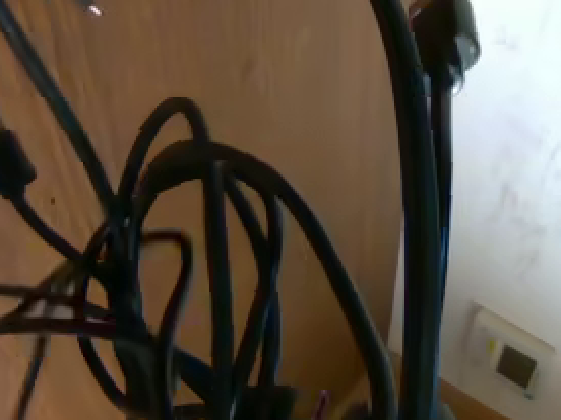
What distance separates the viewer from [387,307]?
102.9 centimetres

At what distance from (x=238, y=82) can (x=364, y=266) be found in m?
0.43

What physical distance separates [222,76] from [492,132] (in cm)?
35.5

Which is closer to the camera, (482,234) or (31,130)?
(31,130)

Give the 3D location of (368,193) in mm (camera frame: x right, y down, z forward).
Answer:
(105, -19, 772)

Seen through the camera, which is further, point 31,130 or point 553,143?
point 553,143

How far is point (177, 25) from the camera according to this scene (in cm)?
42.9

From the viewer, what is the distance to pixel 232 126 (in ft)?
1.70

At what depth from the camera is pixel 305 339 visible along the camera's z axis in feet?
2.72

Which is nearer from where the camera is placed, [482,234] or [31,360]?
[31,360]

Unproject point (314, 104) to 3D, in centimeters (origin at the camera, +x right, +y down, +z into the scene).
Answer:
(3.1, -9.4, 59.1)

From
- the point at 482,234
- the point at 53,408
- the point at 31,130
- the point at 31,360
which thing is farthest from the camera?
the point at 482,234

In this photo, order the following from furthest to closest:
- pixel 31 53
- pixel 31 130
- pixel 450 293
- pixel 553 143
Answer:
pixel 450 293 → pixel 553 143 → pixel 31 130 → pixel 31 53

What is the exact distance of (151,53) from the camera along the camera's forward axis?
423 millimetres

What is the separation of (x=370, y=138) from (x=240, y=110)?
230mm

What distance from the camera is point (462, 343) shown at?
98.2 centimetres

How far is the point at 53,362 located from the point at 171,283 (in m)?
0.10

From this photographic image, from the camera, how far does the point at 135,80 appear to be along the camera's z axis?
0.42m

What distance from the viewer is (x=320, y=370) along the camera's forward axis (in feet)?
3.02

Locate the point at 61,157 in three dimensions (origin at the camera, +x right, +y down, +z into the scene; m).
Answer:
(-0.123, -0.031, 0.412)

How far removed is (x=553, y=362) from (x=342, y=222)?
0.38 meters

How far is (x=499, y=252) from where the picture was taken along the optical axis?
813mm

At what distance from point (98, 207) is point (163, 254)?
8.5cm
